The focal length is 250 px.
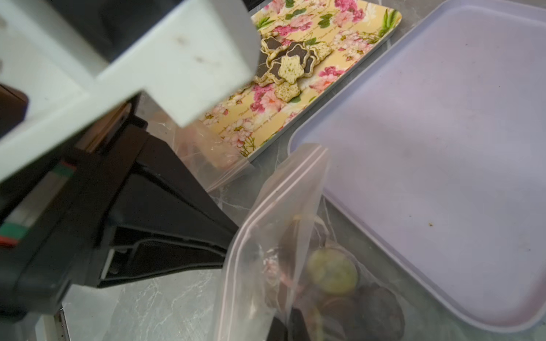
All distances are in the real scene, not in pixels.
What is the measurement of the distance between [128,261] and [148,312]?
0.124 metres

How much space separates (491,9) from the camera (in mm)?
295

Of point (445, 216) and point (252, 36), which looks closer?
point (252, 36)

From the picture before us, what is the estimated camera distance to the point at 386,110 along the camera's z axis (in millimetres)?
257

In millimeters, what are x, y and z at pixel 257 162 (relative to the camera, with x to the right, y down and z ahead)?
(-15, -7, 274)

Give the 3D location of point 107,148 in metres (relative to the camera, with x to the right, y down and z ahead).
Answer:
(-0.073, -0.009, 0.114)

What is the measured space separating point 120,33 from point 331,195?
19.5 cm

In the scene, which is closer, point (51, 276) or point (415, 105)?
point (51, 276)

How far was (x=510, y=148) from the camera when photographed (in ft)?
0.653

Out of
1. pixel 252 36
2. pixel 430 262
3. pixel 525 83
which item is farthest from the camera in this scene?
pixel 525 83

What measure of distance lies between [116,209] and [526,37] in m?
0.400

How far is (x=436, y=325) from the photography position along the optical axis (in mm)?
155

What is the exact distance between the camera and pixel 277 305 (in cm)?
10.2

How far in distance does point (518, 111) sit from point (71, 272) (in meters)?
0.329

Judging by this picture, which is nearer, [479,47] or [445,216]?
[445,216]

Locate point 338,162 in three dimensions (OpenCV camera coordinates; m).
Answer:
(0.066, -0.007, 0.241)

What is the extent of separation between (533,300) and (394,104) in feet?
0.617

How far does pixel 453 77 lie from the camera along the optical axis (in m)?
0.256

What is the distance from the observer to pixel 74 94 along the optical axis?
2.63 inches

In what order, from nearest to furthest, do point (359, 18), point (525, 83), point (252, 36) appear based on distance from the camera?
point (252, 36), point (525, 83), point (359, 18)

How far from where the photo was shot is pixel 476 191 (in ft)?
0.623

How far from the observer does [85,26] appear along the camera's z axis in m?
0.058

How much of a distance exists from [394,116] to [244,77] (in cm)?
23.3
